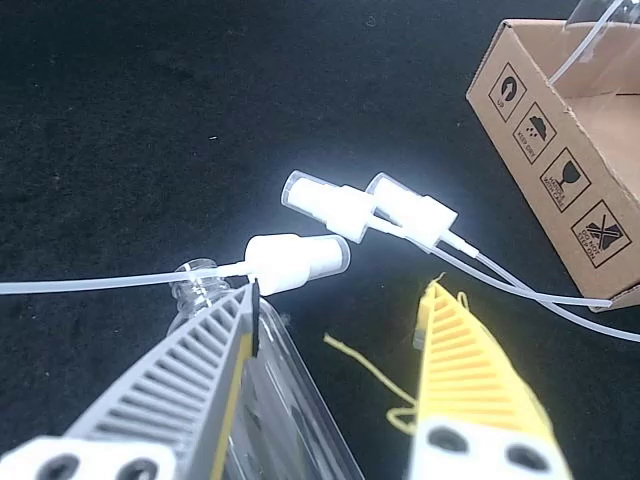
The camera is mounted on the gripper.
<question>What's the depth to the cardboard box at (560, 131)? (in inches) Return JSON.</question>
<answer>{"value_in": 8.4}</answer>
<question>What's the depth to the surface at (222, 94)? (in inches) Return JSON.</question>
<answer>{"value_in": 10.4}</answer>
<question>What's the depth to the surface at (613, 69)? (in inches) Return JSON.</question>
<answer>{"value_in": 10.6}</answer>
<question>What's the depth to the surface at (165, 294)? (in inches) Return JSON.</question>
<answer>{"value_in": 7.4}</answer>
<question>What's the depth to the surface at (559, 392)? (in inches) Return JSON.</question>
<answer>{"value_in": 7.4}</answer>
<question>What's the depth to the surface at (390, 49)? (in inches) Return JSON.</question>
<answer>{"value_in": 12.5}</answer>
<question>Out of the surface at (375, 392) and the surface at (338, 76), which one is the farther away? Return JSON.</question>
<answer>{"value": "surface at (338, 76)"}</answer>
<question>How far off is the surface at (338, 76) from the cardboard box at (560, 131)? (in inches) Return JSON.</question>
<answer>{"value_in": 5.4}</answer>
